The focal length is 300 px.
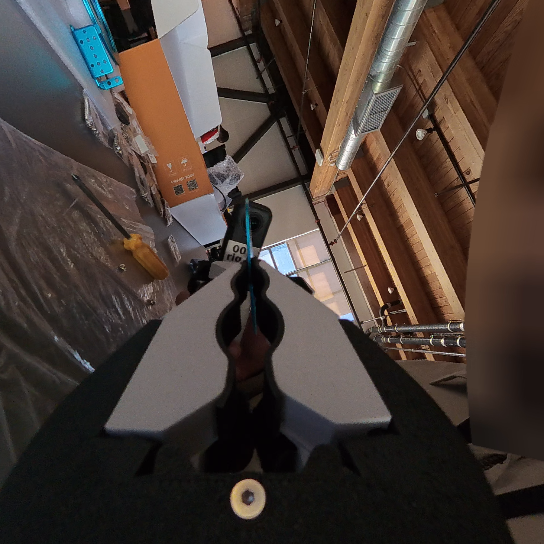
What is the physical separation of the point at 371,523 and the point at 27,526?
56 millimetres

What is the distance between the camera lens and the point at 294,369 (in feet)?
0.253

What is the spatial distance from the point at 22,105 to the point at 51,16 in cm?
17.0

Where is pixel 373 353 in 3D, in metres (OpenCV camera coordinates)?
(0.028, 0.023, 0.084)

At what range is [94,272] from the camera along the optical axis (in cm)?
19.7

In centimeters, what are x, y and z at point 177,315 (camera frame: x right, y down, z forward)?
(-3.0, 1.5, 9.4)

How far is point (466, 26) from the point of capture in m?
2.977

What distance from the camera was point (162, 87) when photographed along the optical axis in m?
0.522

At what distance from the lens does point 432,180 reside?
13.089ft

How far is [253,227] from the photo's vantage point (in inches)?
13.63

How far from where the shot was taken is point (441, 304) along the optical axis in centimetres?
451.5

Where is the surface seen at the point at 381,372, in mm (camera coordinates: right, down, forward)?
(28, 27, 77)

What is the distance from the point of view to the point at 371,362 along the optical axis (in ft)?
0.265

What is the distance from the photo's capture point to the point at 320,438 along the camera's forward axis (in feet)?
0.212

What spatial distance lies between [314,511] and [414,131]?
4.762 meters

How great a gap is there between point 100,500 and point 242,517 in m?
0.023

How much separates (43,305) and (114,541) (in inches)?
5.16
